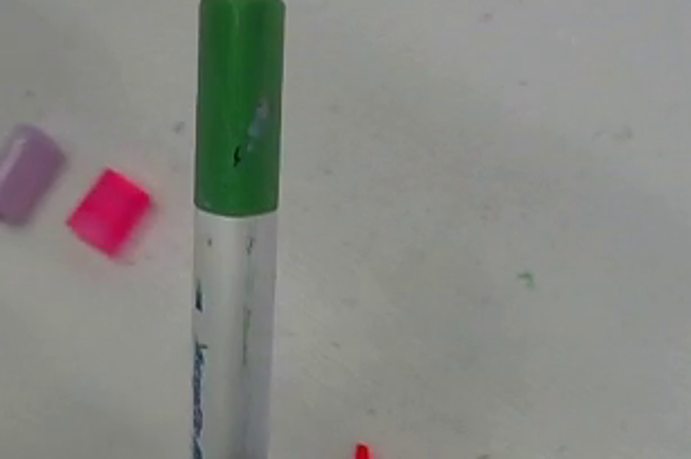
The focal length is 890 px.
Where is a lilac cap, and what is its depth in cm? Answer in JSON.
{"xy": [14, 172], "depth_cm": 37.7}
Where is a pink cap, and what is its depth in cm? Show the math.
Location: (106, 212)
Edge pixels: (90, 244), (133, 180)
Size in pixels = sqrt((133 - 90)^2 + (244 - 180)^2) = 77 px
Real size: about 3.2 cm
Distance = focal length * real size / size in pixels = 890 * 3.2 / 77 = 37.0 cm
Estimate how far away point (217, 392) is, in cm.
13.3
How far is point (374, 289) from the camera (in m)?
0.34
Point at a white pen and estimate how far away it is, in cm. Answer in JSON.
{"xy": [228, 327], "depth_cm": 13.0}
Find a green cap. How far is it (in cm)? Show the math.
Location: (239, 102)
Edge pixels: (196, 104), (279, 107)
Size in pixels = sqrt((279 - 196)^2 + (107 - 104)^2) = 83 px
Real size: about 1.2 cm
Distance = focal length * real size / size in pixels = 890 * 1.2 / 83 = 12.9 cm
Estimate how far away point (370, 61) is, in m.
0.37
